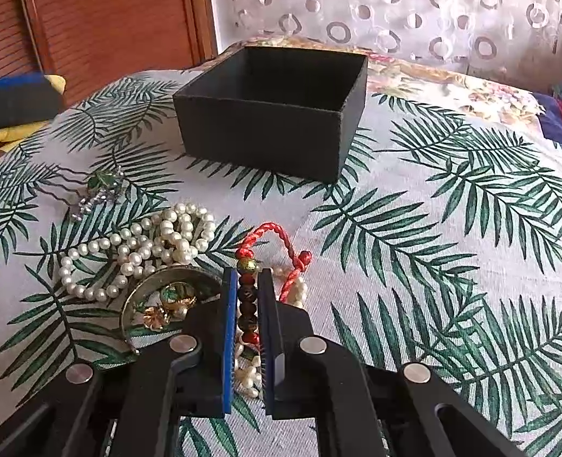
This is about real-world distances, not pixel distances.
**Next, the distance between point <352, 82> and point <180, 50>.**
117.7 cm

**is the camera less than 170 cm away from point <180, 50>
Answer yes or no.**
yes

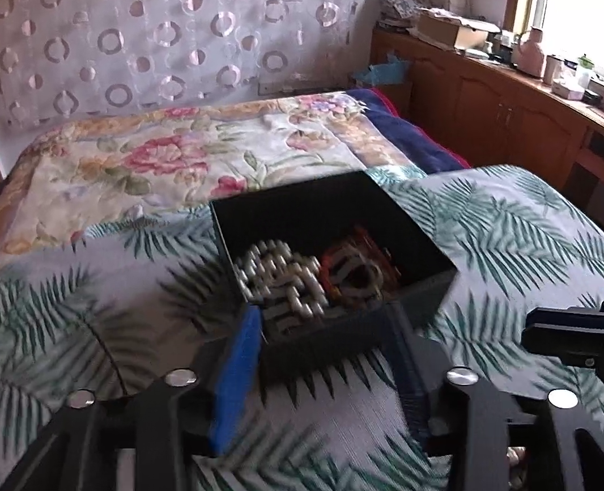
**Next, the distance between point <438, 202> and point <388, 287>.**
16.1 cm

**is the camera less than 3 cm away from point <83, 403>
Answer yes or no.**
no

